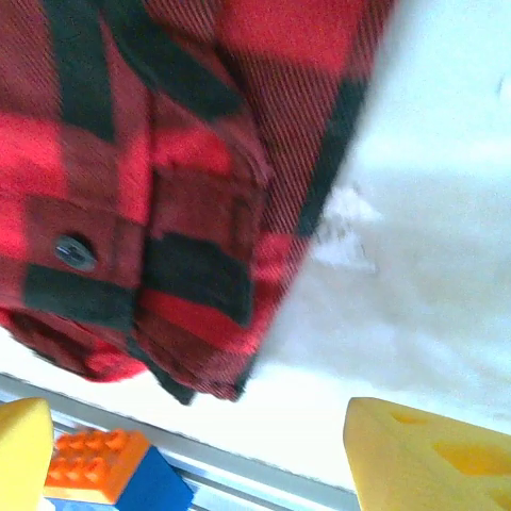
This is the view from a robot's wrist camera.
gripper-frame offset to the block at column 105, row 471 in cm?
Answer:
left: 3.9 centimeters, down: 8.8 centimeters, forward: 5.4 centimeters
